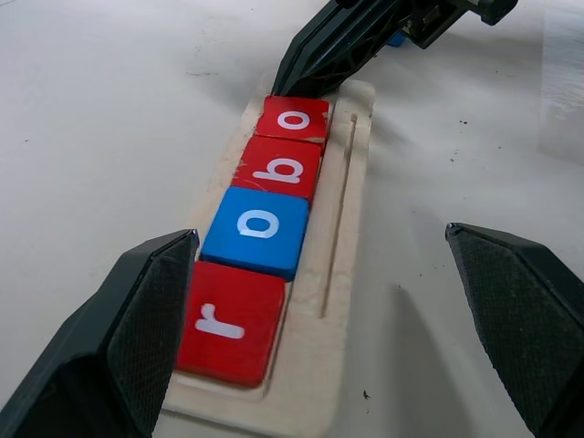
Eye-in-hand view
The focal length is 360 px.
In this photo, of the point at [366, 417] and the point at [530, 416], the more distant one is the point at [366, 417].
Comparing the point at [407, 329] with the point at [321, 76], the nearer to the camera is the point at [407, 329].
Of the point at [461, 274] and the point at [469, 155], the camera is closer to the point at [461, 274].
